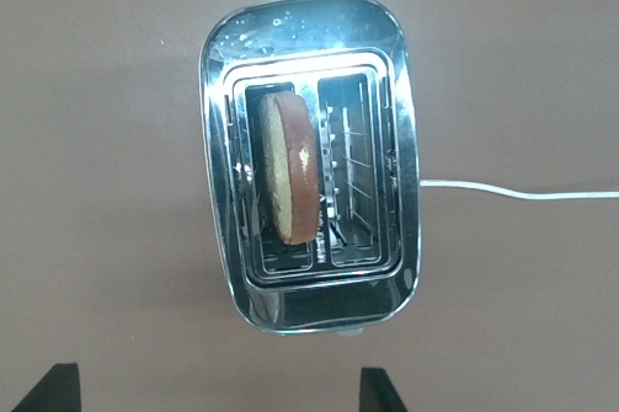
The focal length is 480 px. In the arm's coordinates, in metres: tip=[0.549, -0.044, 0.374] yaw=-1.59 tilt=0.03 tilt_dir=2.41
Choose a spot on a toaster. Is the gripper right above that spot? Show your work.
Toaster: pixel (331, 49)
Spot straight below the gripper: (245, 247)
Gap right in the image ≈ 0.063 m
Gap up in the image ≈ 0.141 m
Image right, in the arm's axes = (cos(yaw), sin(yaw)) = (cos(-1.59), sin(-1.59)) = (-0.019, -1.000)
Image up, in the arm's axes = (-sin(yaw), cos(yaw)) = (1.000, -0.019)
Move = gap right * image right + gap up * image up = 0.063 * (-0.019, -1.000) + 0.141 * (1.000, -0.019) = (0.140, -0.066) m
Target = tip + move = (0.549, -0.044) + (0.140, -0.066) = (0.689, -0.110) m
Length of the move = sqrt(0.140^2 + (-0.066)^2) = 0.155 m
Lined up (within 0.02 m)? 0.155 >= 0.02, so no
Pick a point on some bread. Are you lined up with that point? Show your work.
Bread: pixel (287, 129)
Spot straight below the gripper: (245, 247)
Gap right in the image ≈ 0.030 m
Gap up in the image ≈ 0.087 m
Image right, in the arm's axes = (cos(yaw), sin(yaw)) = (cos(-1.59), sin(-1.59)) = (-0.019, -1.000)
Image up, in the arm's axes = (-sin(yaw), cos(yaw)) = (1.000, -0.019)
Move = gap right * image right + gap up * image up = 0.030 * (-0.019, -1.000) + 0.087 * (1.000, -0.019) = (0.086, -0.032) m
Target = tip + move = (0.549, -0.044) + (0.086, -0.032) = (0.635, -0.076) m
Length of the move = sqrt(0.086^2 + (-0.032)^2) = 0.092 m
Lined up (within 0.02 m)? 0.092 >= 0.02, so no
